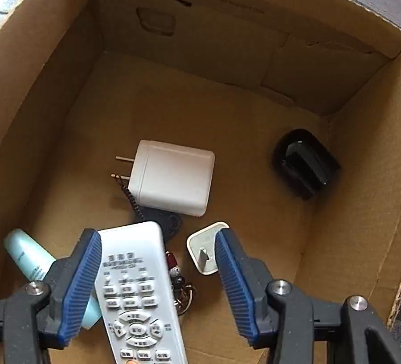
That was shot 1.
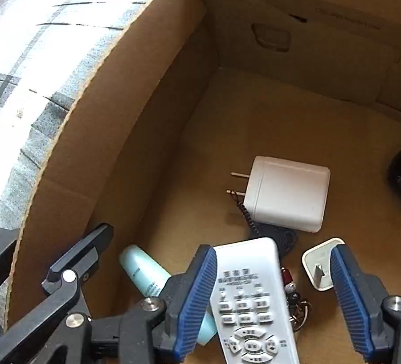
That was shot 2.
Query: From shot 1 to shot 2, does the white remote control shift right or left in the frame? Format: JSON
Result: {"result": "right"}
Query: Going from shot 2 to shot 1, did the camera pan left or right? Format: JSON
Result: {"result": "right"}
